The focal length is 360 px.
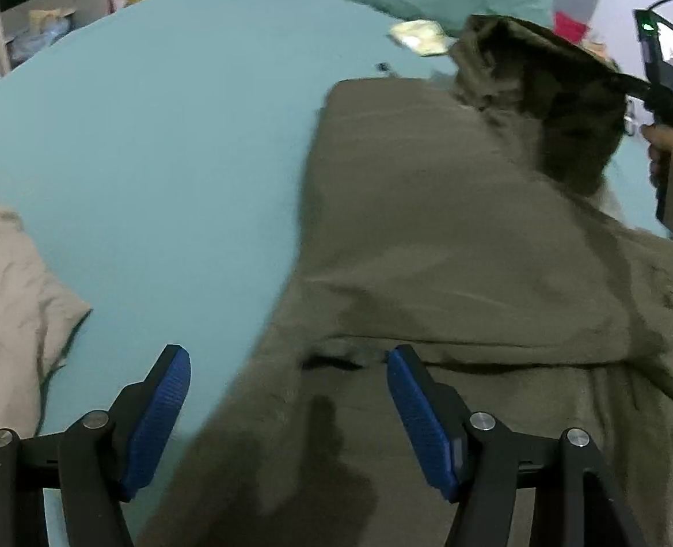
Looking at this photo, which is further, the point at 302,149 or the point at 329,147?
the point at 302,149

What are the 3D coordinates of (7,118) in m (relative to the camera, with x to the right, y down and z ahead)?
(-0.342, -0.165, 0.227)

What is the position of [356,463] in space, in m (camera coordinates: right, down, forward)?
(0.012, 0.092, 0.156)

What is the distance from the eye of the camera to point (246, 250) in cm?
22.0

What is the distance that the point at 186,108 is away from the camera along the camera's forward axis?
0.955ft

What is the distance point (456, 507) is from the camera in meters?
0.149

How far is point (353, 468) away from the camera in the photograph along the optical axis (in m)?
0.154

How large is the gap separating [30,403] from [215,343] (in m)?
0.107

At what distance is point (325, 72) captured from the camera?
397 millimetres

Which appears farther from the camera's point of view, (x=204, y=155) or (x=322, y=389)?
(x=204, y=155)

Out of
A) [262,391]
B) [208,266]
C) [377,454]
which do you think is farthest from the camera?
[208,266]

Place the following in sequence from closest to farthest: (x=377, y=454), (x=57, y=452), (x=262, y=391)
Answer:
1. (x=57, y=452)
2. (x=262, y=391)
3. (x=377, y=454)

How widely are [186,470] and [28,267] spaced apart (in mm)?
133

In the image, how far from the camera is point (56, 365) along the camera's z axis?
143 mm

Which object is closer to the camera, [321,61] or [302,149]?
[302,149]

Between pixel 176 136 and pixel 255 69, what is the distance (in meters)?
0.166

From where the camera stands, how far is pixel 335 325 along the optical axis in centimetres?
17.2

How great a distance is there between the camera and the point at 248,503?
133mm

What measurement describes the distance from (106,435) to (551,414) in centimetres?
24.6

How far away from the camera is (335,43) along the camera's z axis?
474mm

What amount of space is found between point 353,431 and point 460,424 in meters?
0.101

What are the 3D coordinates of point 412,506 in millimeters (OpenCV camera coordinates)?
(42, 115, 147)

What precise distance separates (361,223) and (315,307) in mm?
61
